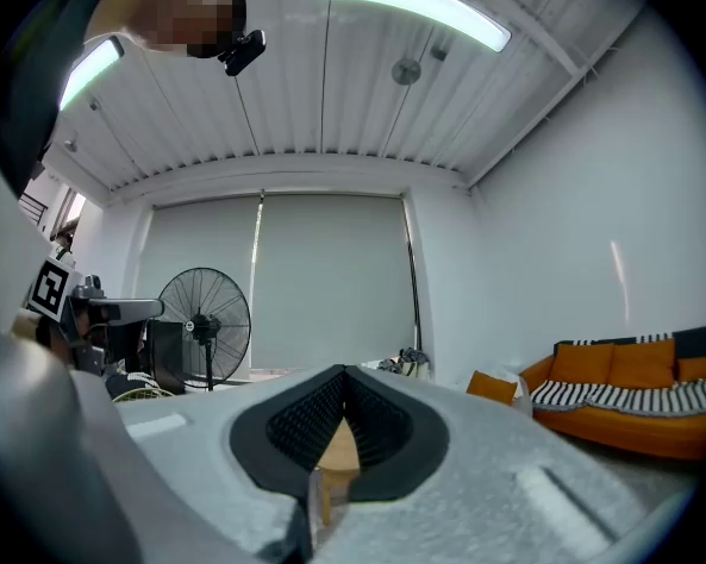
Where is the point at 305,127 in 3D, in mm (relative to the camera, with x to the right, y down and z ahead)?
(-455, -1495, 1382)

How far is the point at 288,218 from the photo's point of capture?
1.815 metres

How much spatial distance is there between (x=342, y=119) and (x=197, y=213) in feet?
6.267

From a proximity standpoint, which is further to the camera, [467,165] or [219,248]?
[467,165]

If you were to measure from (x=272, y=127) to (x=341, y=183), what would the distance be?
36.54 inches

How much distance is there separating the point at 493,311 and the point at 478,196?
146.7 cm

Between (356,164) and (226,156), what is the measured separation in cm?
148.4

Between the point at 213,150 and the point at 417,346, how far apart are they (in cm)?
308.5

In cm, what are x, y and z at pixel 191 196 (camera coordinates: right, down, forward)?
(-196.6, -103.1, 159.9)

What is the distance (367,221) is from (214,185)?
1.829 m

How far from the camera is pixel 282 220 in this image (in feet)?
5.902

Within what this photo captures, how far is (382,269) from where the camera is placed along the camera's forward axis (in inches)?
74.60

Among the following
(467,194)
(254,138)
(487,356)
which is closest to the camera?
(254,138)

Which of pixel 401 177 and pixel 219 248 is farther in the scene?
pixel 401 177

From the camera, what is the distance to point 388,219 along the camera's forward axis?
2029 mm

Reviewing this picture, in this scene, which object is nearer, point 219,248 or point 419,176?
point 219,248

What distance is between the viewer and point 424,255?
69.20 inches

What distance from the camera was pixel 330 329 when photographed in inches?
66.26

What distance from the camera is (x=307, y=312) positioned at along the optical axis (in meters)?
1.671

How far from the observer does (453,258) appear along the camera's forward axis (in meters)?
1.812

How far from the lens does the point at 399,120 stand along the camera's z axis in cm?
134.4

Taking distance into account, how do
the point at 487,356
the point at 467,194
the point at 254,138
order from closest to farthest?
the point at 254,138
the point at 487,356
the point at 467,194

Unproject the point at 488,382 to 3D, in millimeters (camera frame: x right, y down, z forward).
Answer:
(1041, 774, 1091)
